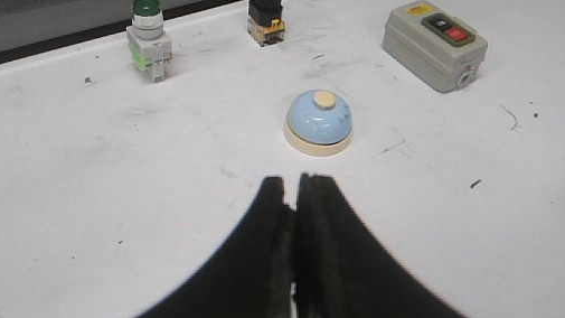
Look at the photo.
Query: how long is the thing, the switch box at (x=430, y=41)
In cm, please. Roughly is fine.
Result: 11
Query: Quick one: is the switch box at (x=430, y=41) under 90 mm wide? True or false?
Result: true
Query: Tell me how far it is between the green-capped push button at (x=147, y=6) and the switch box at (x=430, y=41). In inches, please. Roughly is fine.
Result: 11
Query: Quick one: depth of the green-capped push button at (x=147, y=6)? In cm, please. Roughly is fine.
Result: 49
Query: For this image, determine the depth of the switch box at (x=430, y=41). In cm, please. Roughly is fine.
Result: 56
